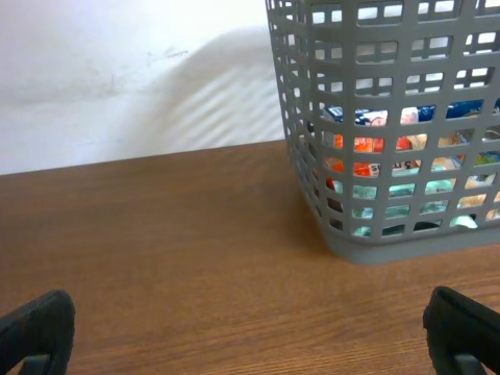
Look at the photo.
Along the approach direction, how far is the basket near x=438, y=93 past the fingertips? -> 0.174 metres
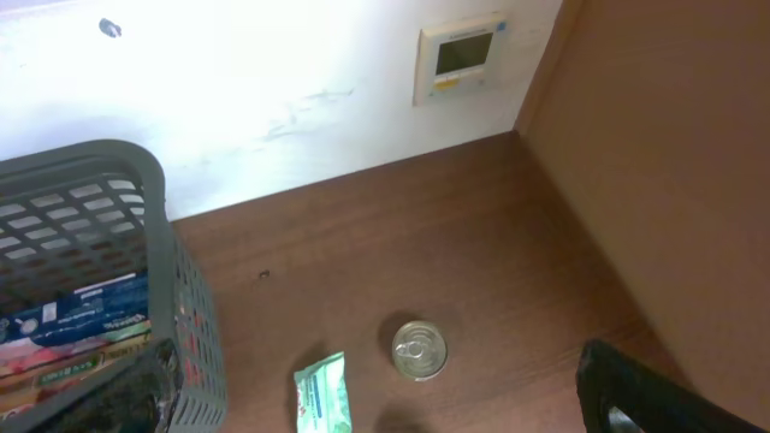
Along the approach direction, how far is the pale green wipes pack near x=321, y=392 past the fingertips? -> 0.277 metres
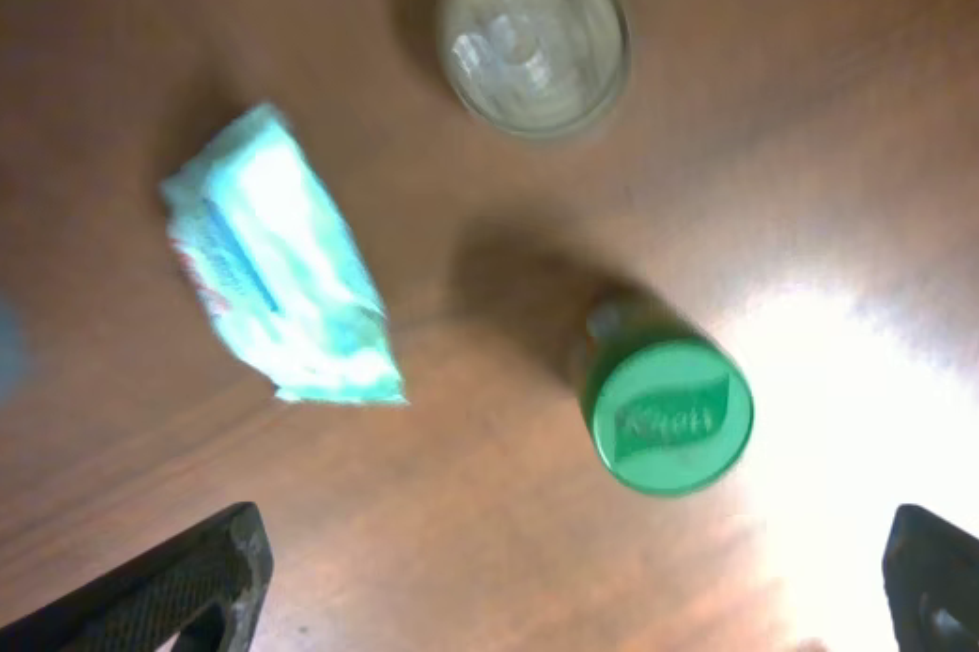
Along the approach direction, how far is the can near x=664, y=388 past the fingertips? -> 0.128 metres
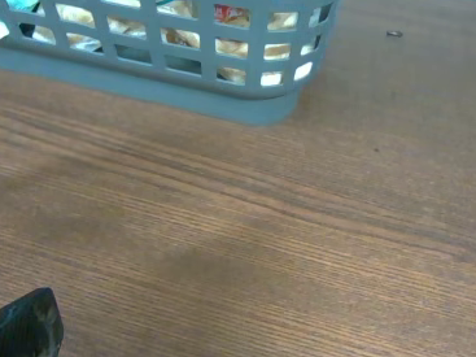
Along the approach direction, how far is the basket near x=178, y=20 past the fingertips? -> 0.208 metres
